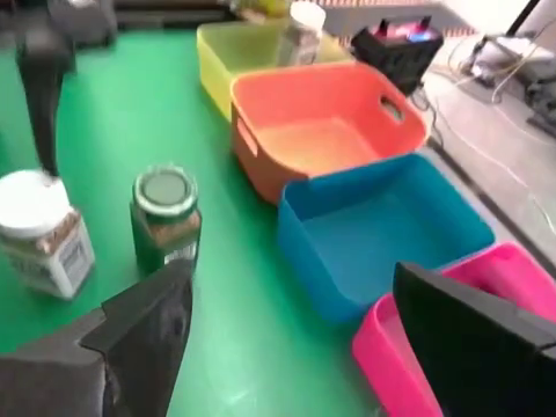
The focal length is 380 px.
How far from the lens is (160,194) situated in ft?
0.830

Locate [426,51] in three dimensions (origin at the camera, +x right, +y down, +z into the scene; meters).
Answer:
(0.797, -0.843, 2.042)

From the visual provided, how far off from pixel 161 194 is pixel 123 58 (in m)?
0.355

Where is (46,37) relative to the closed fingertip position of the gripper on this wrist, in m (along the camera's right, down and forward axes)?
(-0.138, -0.116, 0.098)

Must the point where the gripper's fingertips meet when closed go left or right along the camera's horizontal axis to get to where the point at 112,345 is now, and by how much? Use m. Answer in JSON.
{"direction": "left", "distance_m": 0.033}

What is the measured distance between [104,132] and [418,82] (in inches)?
86.34

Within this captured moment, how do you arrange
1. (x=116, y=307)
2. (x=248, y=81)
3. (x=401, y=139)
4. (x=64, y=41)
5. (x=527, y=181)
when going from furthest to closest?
(x=527, y=181) > (x=401, y=139) > (x=248, y=81) > (x=64, y=41) > (x=116, y=307)

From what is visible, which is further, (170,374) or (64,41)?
(64,41)

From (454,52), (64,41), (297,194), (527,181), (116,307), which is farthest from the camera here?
(454,52)

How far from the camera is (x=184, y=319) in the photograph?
0.097 meters

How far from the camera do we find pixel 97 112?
1.434 ft

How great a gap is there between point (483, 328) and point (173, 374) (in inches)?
2.75

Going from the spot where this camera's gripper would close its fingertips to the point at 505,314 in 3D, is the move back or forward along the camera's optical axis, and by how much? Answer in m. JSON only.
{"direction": "back", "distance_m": 0.037}

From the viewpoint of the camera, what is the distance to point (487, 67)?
2.727 m

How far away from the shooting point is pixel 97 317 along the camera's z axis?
0.223 ft

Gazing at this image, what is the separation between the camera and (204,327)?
1.024ft

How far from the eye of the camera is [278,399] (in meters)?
0.291

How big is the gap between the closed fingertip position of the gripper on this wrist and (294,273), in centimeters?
25.9

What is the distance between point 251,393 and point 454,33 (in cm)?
352.5

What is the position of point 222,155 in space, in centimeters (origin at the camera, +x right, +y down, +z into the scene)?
(-6.5, -6.2, 44.1)

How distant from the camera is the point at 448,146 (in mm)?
2018

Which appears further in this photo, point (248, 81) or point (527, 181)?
point (527, 181)

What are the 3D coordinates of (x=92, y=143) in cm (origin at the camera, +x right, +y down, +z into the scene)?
(-20.7, -7.3, 40.7)

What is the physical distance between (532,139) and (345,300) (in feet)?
8.076

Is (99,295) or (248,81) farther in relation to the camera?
(248,81)

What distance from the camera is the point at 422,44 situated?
1.977 meters

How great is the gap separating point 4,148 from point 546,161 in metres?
2.488
